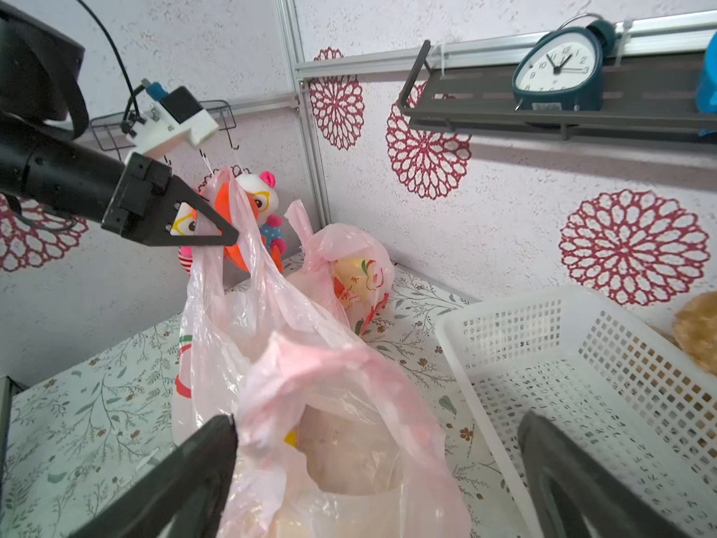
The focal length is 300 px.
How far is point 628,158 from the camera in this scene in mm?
369

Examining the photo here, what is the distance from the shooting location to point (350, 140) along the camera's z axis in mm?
748

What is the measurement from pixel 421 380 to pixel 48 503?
0.517m

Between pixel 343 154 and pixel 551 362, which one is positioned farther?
pixel 343 154

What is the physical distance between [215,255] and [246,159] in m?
0.518

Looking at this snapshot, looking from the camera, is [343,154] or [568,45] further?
[343,154]

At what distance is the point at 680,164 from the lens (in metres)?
0.335

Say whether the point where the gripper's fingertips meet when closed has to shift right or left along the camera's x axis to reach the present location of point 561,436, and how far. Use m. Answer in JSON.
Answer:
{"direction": "right", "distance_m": 0.047}

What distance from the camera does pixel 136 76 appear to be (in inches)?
23.51

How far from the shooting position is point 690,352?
315 mm

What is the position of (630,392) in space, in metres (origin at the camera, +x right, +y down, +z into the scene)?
(0.369, 0.156, 0.382)

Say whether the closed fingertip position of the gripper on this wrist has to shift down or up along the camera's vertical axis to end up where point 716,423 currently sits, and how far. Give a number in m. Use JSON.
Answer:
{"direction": "down", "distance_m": 0.106}

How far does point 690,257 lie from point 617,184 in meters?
0.126

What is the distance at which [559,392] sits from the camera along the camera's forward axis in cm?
42.6

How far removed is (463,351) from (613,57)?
0.387m

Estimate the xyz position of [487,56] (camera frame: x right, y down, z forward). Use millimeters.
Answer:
(187, -286, 415)

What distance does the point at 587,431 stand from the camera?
1.239 ft

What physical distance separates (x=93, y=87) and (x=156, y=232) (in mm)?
480

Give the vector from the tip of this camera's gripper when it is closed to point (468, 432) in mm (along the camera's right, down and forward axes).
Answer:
(145, 160, 310)

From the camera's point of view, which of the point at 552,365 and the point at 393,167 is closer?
the point at 552,365

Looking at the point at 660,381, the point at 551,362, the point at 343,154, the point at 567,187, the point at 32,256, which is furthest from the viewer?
the point at 343,154

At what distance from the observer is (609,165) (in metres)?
0.386

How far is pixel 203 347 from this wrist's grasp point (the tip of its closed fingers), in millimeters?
251

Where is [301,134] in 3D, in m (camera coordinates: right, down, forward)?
(-0.155, -0.350, 0.847)

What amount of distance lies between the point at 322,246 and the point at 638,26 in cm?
48.9

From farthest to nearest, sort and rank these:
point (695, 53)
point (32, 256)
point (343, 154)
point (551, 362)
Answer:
point (343, 154)
point (32, 256)
point (551, 362)
point (695, 53)

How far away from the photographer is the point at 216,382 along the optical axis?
0.286 meters
